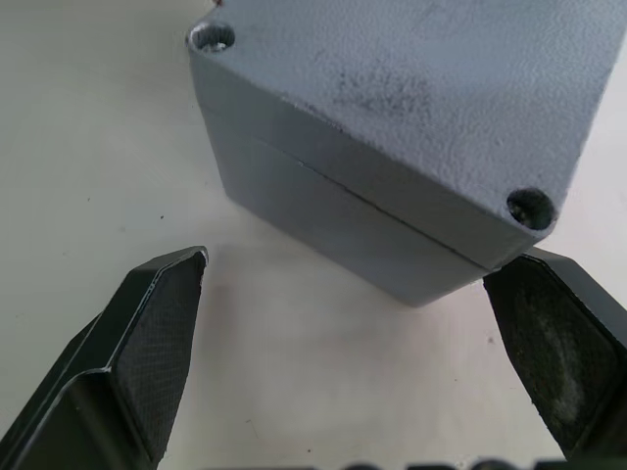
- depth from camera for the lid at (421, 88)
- 2.5 inches
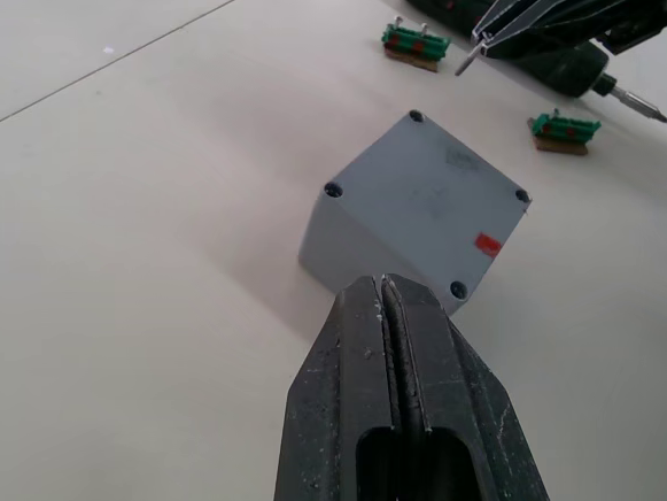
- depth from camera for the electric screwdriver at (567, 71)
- 13.4 inches
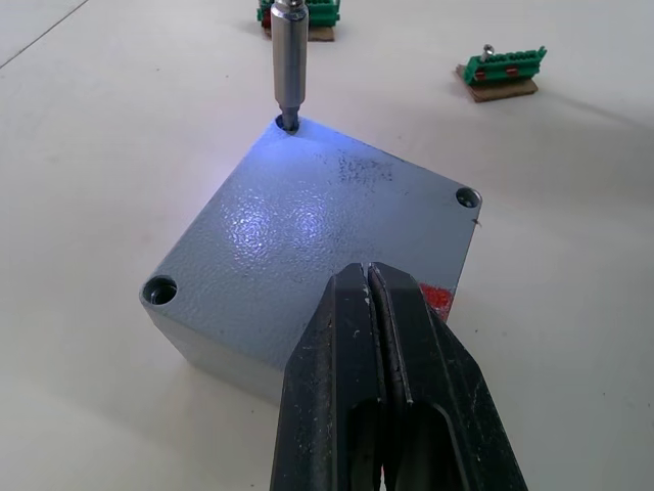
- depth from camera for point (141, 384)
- 5.4 inches
